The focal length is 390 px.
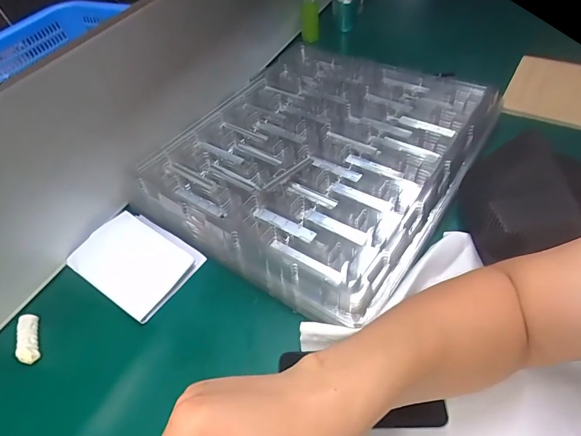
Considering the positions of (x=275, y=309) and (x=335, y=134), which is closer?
(x=275, y=309)

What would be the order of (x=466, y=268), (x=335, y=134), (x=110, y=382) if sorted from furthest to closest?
1. (x=335, y=134)
2. (x=466, y=268)
3. (x=110, y=382)

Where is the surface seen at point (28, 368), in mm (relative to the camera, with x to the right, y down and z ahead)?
(-285, 163, 421)

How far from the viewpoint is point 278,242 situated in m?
0.46

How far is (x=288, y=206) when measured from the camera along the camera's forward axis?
0.48m

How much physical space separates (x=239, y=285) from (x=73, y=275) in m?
0.22

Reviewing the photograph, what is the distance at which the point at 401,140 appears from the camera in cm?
55.3

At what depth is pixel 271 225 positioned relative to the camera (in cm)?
46.5

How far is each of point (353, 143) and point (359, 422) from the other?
0.40 meters

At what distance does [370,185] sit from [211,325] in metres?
0.26

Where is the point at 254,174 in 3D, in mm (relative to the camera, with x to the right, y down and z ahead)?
(-50, -59, 530)

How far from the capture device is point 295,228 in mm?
460

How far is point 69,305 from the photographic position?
465 mm

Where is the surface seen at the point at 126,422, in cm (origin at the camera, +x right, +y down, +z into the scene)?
(-16.0, 20.0, 37.8)

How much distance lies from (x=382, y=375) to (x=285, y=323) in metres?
0.23

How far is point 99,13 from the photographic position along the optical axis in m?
0.83

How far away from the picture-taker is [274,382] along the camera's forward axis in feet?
0.72

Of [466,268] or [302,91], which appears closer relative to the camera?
[466,268]

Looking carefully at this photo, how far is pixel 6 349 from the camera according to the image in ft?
1.42

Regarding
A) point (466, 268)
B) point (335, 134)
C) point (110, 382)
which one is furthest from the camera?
point (335, 134)

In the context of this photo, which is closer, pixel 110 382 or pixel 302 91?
pixel 110 382

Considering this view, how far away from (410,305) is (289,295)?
0.15 m

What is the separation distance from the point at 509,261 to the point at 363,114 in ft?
1.09
